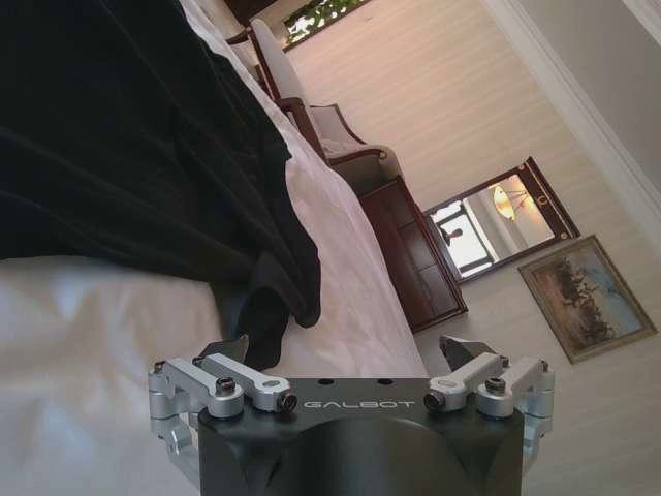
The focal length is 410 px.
Of the dark cloth at <124, 144> and pixel <400, 267>, the lower depth value goes to the dark cloth at <124, 144>.
From the look of it, pixel <418, 290> is 9.6 feet from the camera.
Measured in 3D, the distance from pixel <615, 305> to the dark cloth at <124, 144> is 11.4 feet.
The straight-line distance between pixel <154, 286> and pixel <418, 290> is 9.1 feet.
Of pixel <154, 286> and pixel <615, 305>, the lower depth value goes to pixel <154, 286>.
